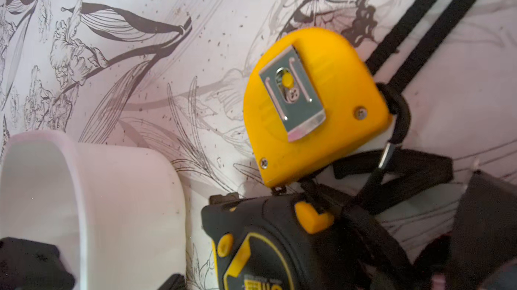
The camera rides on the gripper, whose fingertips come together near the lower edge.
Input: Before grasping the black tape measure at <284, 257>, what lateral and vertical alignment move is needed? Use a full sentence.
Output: You point straight at the black tape measure at <284, 257> after moving 0.1 cm to the right and 1.1 cm up.
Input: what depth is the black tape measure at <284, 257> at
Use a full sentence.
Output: The black tape measure at <284, 257> sits 9.4 cm from the camera.
